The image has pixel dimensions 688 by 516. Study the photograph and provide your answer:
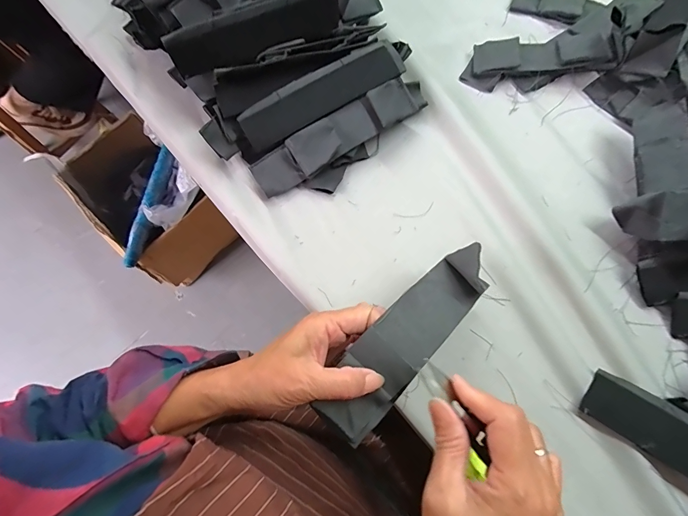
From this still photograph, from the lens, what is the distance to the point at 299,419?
0.367m

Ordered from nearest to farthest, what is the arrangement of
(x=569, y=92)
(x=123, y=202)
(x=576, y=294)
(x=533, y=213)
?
1. (x=576, y=294)
2. (x=533, y=213)
3. (x=569, y=92)
4. (x=123, y=202)

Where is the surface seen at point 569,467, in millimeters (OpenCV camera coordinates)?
(193, 180, 316)

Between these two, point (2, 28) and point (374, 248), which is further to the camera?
point (2, 28)

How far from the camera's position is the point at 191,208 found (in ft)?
3.093

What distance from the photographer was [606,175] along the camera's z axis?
0.407 meters

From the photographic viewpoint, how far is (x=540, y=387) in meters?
0.341

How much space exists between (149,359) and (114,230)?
986mm

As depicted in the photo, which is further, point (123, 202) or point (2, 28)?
point (123, 202)

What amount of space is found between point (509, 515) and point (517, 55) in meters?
0.460

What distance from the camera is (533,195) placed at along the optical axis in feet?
1.331

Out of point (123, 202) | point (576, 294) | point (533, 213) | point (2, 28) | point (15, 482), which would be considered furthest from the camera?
point (123, 202)

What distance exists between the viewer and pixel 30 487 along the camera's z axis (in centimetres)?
16.5

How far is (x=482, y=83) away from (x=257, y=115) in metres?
0.275

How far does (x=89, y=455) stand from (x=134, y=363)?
113 millimetres

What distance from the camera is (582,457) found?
0.316m

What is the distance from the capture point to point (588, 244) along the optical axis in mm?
382

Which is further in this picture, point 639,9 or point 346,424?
point 639,9

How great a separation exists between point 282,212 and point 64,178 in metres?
0.996

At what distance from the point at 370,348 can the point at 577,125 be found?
0.373 meters

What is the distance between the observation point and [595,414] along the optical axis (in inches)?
12.57

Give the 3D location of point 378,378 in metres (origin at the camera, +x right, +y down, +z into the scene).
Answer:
(0.024, 0.085, 0.261)

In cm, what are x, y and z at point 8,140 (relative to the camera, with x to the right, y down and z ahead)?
(-127.8, -44.8, 140.8)
